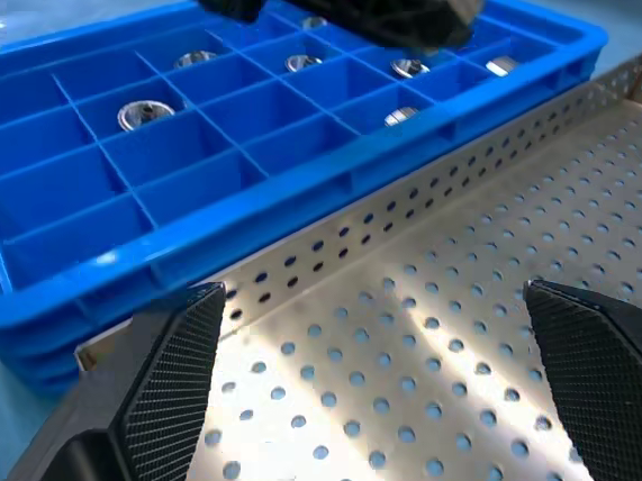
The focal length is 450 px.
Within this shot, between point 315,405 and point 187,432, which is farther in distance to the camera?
point 315,405

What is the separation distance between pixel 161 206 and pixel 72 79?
157mm

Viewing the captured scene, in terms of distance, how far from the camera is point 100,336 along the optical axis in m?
0.164

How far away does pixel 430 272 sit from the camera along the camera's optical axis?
0.241m

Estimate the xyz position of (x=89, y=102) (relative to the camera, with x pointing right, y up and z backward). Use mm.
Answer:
(-146, 87, -280)

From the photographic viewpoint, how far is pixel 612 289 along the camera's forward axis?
0.231 metres

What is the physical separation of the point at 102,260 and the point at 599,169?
306mm

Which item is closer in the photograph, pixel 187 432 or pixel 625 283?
pixel 187 432

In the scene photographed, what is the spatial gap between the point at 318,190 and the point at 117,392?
16.4cm

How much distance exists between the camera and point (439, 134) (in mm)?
248

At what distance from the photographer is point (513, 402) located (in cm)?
19.2

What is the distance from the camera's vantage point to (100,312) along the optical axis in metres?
0.168

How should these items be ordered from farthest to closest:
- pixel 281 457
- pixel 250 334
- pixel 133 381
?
pixel 250 334 → pixel 281 457 → pixel 133 381

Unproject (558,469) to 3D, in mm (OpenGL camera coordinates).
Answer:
(94, -91, -173)

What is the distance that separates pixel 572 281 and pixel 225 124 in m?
0.227

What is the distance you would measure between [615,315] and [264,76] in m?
0.279

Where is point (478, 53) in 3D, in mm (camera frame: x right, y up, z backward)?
(115, 138, -324)

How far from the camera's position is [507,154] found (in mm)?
286

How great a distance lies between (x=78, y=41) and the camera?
31.0 cm

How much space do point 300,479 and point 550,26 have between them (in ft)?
1.099

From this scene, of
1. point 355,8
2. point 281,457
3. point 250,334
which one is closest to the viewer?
point 355,8

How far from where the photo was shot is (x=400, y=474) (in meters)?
0.173
